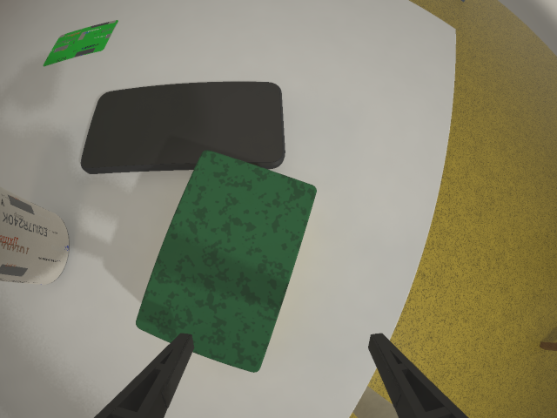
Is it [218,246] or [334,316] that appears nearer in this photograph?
[218,246]

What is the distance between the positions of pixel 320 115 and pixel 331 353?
16.8 cm

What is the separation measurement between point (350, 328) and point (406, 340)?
83.0 cm

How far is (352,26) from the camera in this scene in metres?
0.235

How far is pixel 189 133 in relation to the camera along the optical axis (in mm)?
170

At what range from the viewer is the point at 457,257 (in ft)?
2.900

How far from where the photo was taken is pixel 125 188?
16.3 centimetres

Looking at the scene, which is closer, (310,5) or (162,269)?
(162,269)

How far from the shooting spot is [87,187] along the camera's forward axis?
0.160 metres

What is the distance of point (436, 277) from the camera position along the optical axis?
85.3 cm

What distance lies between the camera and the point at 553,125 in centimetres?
131.1

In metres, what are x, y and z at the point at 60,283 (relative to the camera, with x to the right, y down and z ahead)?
(-0.152, 0.052, 0.139)

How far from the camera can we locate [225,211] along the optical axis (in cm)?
12.9

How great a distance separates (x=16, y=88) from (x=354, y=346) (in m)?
0.408

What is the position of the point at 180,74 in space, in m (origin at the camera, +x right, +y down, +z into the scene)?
(-0.081, -0.111, 0.193)

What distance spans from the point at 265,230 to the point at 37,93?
0.891ft

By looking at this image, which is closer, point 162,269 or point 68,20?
point 162,269
